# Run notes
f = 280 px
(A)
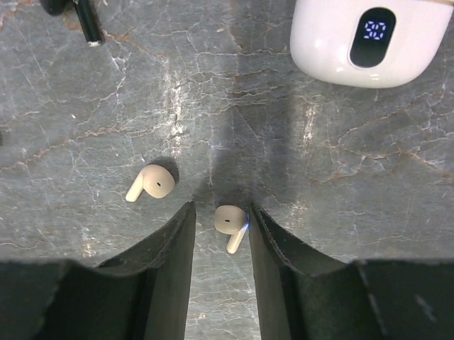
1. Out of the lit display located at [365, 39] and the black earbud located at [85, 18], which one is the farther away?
It would be the black earbud.
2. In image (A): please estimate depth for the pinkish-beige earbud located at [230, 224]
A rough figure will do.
6 inches or so.
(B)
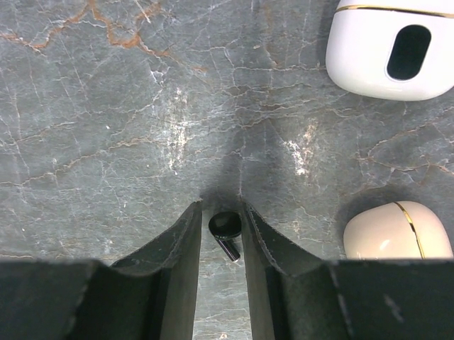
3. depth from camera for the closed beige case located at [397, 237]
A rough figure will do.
Looks like 5 inches.
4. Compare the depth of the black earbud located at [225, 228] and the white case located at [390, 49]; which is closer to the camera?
That would be the white case.
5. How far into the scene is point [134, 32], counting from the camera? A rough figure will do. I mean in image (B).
About 5 inches.
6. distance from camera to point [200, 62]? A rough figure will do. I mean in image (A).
Roughly 5 inches.
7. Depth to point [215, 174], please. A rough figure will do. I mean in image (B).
6 inches.
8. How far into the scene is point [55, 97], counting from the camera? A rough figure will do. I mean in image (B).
It's roughly 6 inches from the lens.
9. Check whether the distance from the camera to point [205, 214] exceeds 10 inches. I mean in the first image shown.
Nope
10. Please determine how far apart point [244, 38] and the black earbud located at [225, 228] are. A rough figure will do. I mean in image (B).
I get 4 inches.
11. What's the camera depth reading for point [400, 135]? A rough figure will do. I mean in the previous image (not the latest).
It's 5 inches away.
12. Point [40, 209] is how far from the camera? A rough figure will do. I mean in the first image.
It's 7 inches away.
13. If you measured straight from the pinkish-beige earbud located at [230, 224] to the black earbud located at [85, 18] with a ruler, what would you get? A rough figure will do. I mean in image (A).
Straight line: 5 inches.
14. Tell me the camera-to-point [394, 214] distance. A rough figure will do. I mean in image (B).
It's roughly 5 inches from the lens.
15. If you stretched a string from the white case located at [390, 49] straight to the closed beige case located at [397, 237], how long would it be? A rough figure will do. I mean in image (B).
Roughly 3 inches in a straight line.
